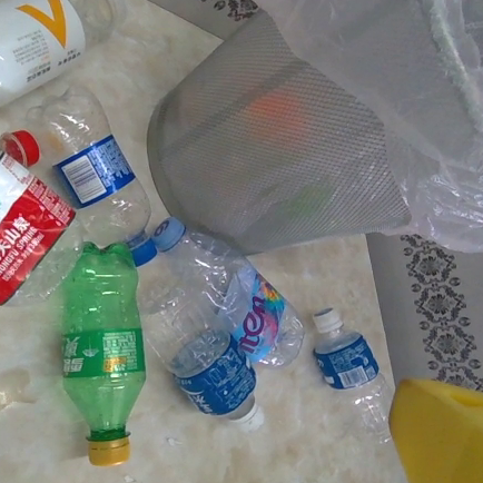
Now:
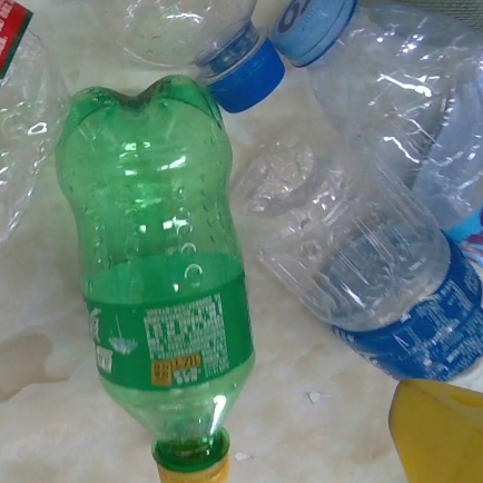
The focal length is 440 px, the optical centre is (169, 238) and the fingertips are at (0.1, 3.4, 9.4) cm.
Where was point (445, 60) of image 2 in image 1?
[224, 261]
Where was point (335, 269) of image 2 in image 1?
[179, 341]
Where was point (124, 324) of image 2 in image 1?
[92, 341]
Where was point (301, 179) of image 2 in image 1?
[164, 293]
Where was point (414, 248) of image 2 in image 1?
[215, 333]
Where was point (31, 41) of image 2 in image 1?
[76, 220]
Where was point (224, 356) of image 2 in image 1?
[135, 362]
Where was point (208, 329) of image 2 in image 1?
[130, 346]
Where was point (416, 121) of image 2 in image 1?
[214, 284]
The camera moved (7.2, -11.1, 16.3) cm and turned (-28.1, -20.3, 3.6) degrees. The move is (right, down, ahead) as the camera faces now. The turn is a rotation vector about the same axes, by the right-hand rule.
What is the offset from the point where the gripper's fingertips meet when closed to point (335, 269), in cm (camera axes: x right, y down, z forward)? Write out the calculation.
Same point in image 1: (179, 341)
Lens distortion: small
Corrected for the turn = (179, 341) rotated by (28.1, 20.3, -3.6) degrees = (347, 111)
Parallax in y = 111 - 269 = -158 px
Pixels from centre = 111 - 238 = -127 px
Depth = (focal length · move down - pixels from centre · move ahead) / parallax = (440 · (-11.1) - (-127) · 16.3) / (-158) = (-4884 - (-2070.1)) / (-158) = -2813.9 / (-158) = 17.8 cm
Right of the camera = (x - centre x) · depth / focal length = (335 - 169) · 17.8 / 440 = 6.7 cm
Down from the camera = (y - centre y) · depth / focal length = (269 - 238) · 17.8 / 440 = 1.3 cm
Offset = (right, down, depth) - fingertips = (6.7, 1.3, 17.8) - (0.1, 3.4, 9.4) = (6.6, -2.1, 8.4) cm
Would closing now pinch that exact spot? no
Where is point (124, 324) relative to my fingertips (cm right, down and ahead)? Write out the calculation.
Same point in image 1: (92, 341)
Lens distortion: small
Corrected for the turn = (92, 341) rotated by (28.1, 20.3, -3.6) degrees = (252, 118)
Parallax in y = 118 - 324 = -206 px
Pixels from centre = 118 - 238 = -120 px
Depth = (focal length · move down - pixels from centre · move ahead) / parallax = (440 · (-11.1) - (-120) · 16.3) / (-206) = (-4884 - (-1956)) / (-206) = -2928 / (-206) = 14.2 cm
Right of the camera = (x - centre x) · depth / focal length = (124 - 169) · 14.2 / 440 = -1.5 cm
Down from the camera = (y - centre y) · depth / focal length = (324 - 238) · 14.2 / 440 = 2.8 cm
Offset = (right, down, depth) - fingertips = (-1.5, 2.8, 14.2) - (0.1, 3.4, 9.4) = (-1.6, -0.6, 4.8) cm
Would closing now pinch that exact spot? no
